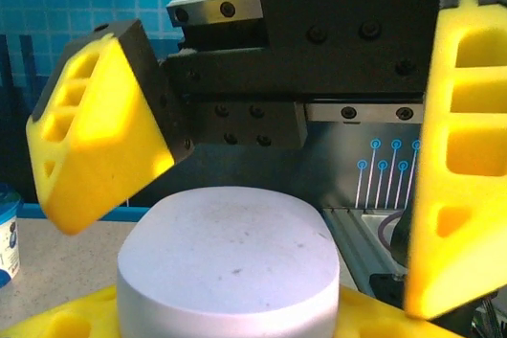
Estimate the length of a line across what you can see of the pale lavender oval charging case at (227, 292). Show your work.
Real span ≈ 3.6 cm
Endpoints: (117, 292), (339, 292)
Apparent span = 339 − 117 = 222 px
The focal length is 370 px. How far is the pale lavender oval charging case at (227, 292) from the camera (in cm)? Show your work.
Distance from the camera = focal length × real span ÷ apparent span = 370 × 3.6 ÷ 222 = 6.0 cm
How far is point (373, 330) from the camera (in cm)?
6.8
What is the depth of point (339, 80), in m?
0.129
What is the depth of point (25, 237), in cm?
57.5
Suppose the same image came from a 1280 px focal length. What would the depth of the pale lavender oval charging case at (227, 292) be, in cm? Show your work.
Distance from the camera = focal length × real span ÷ apparent span = 1280 × 3.6 ÷ 222 = 20.8 cm
